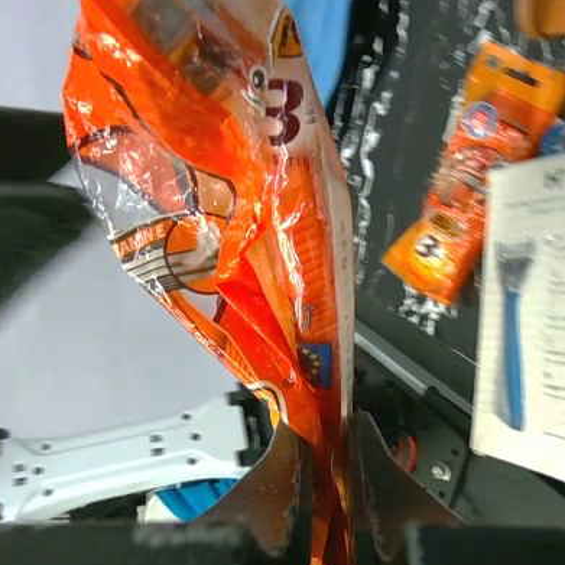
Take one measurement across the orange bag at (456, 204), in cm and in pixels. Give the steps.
True size ~ 17.7 cm
Opposite edges: (415, 288), (530, 59)
Size in pixels = sqrt((530 - 415)**2 + (288 - 59)**2) = 256 px
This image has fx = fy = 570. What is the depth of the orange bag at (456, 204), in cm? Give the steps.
Depth = focal length * true size / size in pixels = 570 * 17.7 / 256 = 39.4 cm
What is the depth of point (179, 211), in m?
0.11
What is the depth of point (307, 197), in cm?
10.6
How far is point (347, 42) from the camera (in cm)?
58.1
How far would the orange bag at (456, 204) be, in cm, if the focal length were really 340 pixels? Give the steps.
Depth = focal length * true size / size in pixels = 340 * 17.7 / 256 = 23.5 cm
